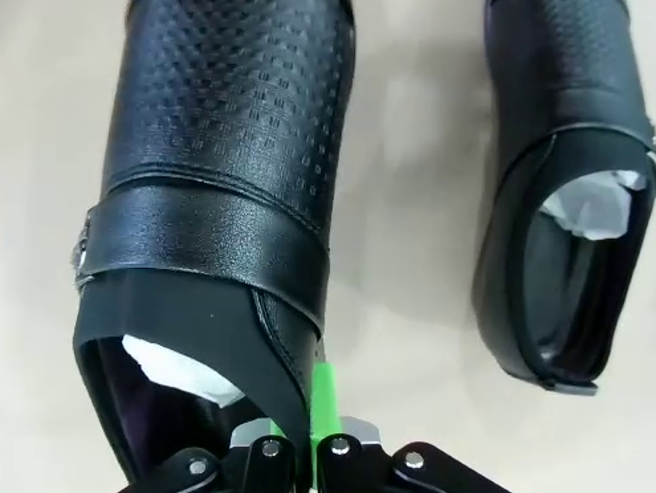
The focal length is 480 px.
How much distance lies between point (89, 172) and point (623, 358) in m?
0.381

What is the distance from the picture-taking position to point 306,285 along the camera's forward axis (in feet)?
0.402

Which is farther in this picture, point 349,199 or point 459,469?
point 349,199

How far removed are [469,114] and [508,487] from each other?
0.890ft

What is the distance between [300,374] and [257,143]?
2.30 inches

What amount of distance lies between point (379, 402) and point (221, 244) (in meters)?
0.229

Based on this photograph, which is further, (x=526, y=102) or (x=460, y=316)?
(x=460, y=316)

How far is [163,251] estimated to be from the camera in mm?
106

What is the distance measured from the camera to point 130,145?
11.7 centimetres

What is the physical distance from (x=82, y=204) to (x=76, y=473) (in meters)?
0.243

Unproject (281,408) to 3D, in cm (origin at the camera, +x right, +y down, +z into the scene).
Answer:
(-1.1, 4.0, 11.2)

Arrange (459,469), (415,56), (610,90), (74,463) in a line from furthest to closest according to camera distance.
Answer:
(74,463)
(415,56)
(610,90)
(459,469)

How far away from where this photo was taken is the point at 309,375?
0.121 meters

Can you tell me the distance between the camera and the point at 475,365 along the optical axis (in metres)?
0.294

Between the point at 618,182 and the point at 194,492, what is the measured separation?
0.202m

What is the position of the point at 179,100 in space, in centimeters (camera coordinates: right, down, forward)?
(-3.8, -3.8, 11.5)

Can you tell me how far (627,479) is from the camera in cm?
31.4

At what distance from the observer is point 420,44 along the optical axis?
24.8 cm

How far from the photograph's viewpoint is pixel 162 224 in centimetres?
10.8

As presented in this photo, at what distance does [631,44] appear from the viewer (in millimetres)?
193

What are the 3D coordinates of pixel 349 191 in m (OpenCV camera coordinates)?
(0.012, -0.031, 0.272)

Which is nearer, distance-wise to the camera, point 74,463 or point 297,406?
point 297,406

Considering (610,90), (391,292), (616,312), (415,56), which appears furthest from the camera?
(391,292)
